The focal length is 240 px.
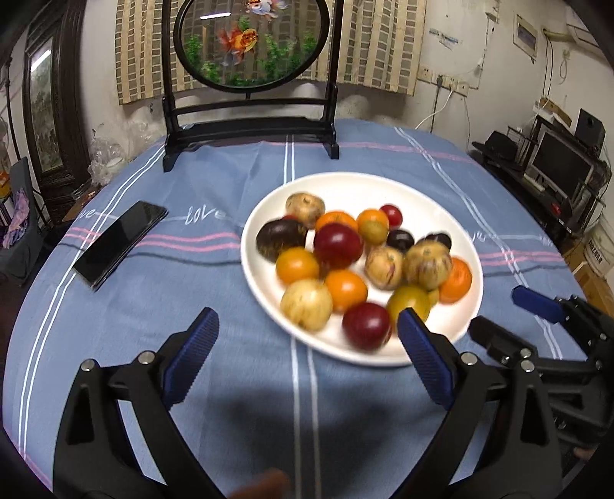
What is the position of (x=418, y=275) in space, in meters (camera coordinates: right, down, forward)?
(0.090, 0.025, 0.174)

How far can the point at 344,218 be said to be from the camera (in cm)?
22.8

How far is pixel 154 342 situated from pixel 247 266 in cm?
11.2

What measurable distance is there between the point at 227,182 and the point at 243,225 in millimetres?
110

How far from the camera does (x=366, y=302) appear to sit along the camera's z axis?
162 mm

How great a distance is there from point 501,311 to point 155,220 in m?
0.45

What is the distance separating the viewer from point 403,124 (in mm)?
1034

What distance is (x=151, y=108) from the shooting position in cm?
87.3

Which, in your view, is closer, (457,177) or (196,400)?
(196,400)

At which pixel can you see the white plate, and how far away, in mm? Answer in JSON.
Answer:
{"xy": [345, 184], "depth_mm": 313}

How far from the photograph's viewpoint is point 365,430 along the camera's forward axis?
12.7 cm

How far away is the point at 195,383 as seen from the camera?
0.472 feet

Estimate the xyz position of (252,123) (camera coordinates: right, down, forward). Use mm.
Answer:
(-114, -252, 439)

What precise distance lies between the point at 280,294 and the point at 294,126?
0.39m

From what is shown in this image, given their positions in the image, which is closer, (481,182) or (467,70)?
(481,182)

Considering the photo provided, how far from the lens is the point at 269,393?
0.482ft

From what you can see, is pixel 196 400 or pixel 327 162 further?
pixel 327 162

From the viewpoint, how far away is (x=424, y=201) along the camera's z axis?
0.943 feet
